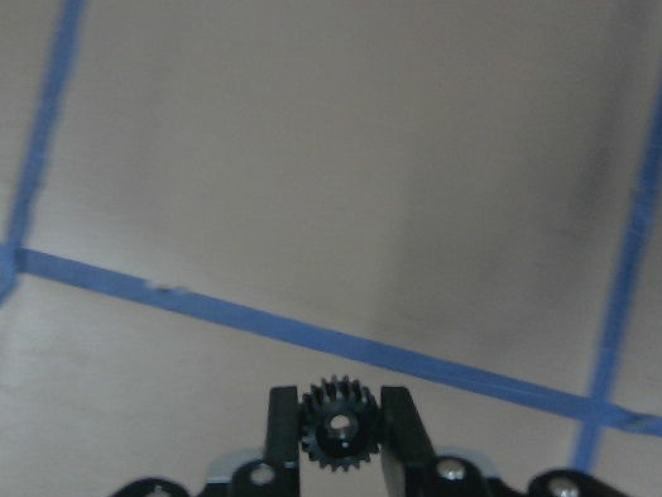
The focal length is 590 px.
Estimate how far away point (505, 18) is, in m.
0.240
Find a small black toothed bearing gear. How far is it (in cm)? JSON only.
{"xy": [339, 407], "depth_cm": 14.1}
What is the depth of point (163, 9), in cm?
23.5
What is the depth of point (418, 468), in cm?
11.2
